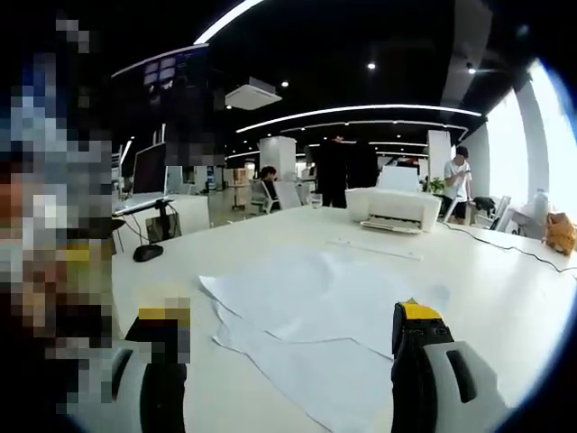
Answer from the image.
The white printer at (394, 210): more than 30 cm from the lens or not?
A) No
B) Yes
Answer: B) Yes
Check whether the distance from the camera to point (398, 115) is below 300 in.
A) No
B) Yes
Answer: B) Yes
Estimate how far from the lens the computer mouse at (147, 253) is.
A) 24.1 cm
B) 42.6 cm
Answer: B) 42.6 cm
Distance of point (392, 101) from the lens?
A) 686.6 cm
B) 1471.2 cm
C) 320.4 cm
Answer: C) 320.4 cm
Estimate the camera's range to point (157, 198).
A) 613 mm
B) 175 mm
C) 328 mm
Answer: A) 613 mm
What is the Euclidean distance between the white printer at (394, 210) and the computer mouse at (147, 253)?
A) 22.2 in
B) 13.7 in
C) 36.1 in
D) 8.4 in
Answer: C) 36.1 in
